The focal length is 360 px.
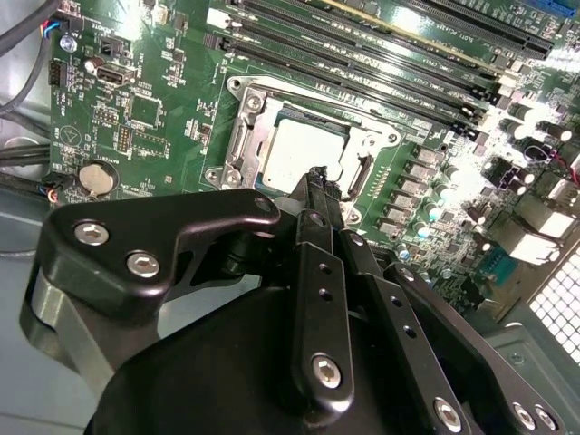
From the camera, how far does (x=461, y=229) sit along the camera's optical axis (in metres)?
0.240

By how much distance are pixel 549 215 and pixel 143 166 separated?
0.790 feet

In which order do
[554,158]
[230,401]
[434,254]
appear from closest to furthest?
[230,401]
[554,158]
[434,254]

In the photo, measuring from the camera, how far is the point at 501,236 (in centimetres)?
22.7

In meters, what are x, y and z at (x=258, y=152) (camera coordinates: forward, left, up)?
(0.206, 0.017, 0.036)

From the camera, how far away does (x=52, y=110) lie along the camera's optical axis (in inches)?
7.90

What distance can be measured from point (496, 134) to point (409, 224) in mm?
74

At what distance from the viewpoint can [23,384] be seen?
0.145 m

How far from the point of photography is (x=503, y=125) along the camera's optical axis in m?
0.206

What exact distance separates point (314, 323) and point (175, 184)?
172 millimetres

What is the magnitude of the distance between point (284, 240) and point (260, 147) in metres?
0.104

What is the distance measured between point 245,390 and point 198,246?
41mm

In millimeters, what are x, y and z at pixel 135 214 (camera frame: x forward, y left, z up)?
(83, 35, 0)

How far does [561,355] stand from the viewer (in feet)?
0.640

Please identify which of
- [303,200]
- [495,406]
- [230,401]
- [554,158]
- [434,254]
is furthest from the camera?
[434,254]

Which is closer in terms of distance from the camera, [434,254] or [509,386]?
[509,386]

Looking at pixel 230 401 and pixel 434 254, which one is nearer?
pixel 230 401

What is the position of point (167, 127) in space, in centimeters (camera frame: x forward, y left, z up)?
(20.5, 7.0, 5.1)

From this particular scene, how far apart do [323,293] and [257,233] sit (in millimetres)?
30

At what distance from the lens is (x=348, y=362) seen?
0.069 metres

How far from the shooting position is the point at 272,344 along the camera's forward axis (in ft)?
0.243

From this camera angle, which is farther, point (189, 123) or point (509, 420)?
point (189, 123)

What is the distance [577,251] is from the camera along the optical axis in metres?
0.202
